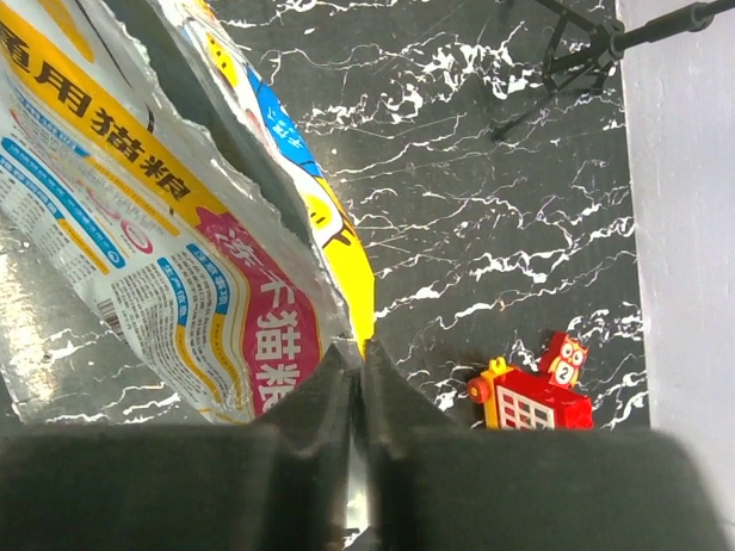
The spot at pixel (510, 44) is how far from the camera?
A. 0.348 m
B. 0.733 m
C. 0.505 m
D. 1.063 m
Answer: C
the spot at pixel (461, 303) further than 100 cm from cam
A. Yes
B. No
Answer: B
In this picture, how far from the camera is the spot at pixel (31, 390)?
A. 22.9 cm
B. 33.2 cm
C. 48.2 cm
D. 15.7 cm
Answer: B
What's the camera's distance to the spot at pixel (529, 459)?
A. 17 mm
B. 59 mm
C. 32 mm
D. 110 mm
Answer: C
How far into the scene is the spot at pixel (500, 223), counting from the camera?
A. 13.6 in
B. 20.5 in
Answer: B
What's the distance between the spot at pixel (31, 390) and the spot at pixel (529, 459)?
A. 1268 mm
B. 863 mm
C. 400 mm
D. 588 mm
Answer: C
